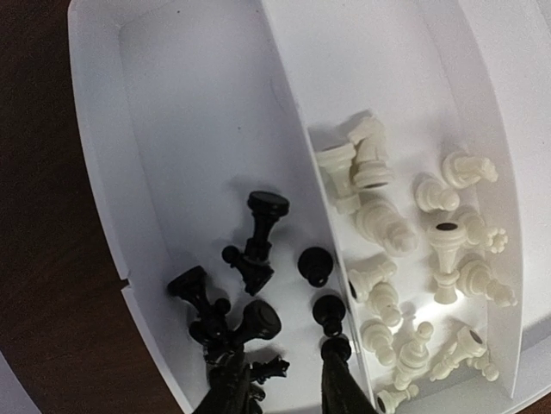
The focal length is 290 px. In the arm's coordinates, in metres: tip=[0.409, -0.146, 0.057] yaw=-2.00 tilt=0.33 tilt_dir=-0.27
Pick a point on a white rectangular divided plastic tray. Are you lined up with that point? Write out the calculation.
White rectangular divided plastic tray: at (209, 101)
Going straight down, the gripper lands at: (291, 316)
Gap right in the image ≈ -0.038 m
Gap up in the image ≈ 0.102 m
Image right, in the arm's axes = (cos(yaw), sin(yaw)) = (cos(-2.00), sin(-2.00)) = (-0.416, -0.909)
Image up, in the arm's axes = (-sin(yaw), cos(yaw)) = (0.909, -0.416)
Move = gap right × image right + gap up × image up = -0.038 × (-0.416, -0.909) + 0.102 × (0.909, -0.416) = (0.109, -0.008) m
New position = tip + move = (0.409, -0.146) + (0.109, -0.008) = (0.518, -0.154) m
Distance to move = √(0.109² + (-0.008)²) = 0.109 m
Lined up (within 0.02 m)? 0.109 ≥ 0.02, so no
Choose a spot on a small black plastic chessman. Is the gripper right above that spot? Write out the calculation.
Small black plastic chessman: at (330, 310)
Going straight down, the gripper lands at: (291, 316)
Gap right in the image ≈ 0.019 m
Gap up in the image ≈ 0.005 m
Image right, in the arm's axes = (cos(yaw), sin(yaw)) = (cos(-2.00), sin(-2.00)) = (-0.416, -0.909)
Image up, in the arm's axes = (-sin(yaw), cos(yaw)) = (0.909, -0.416)
Move = gap right × image right + gap up × image up = 0.019 × (-0.416, -0.909) + 0.005 × (0.909, -0.416) = (-0.003, -0.019) m
New position = tip + move = (0.409, -0.146) + (-0.003, -0.019) = (0.406, -0.165) m
Distance to move = √((-0.003)² + (-0.019)²) = 0.019 m
Lined up (within 0.02 m)? 0.019 < 0.02, so yes
